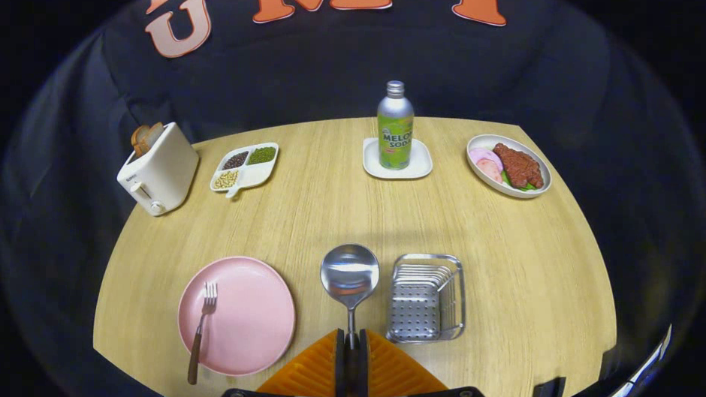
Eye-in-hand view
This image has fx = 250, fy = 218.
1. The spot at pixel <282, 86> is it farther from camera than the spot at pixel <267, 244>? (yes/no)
Yes.
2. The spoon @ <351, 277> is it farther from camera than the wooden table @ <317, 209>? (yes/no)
No.
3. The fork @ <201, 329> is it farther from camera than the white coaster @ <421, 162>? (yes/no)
No.
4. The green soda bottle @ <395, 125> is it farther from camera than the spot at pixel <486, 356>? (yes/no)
Yes.
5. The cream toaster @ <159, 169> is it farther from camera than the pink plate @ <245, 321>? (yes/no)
Yes.
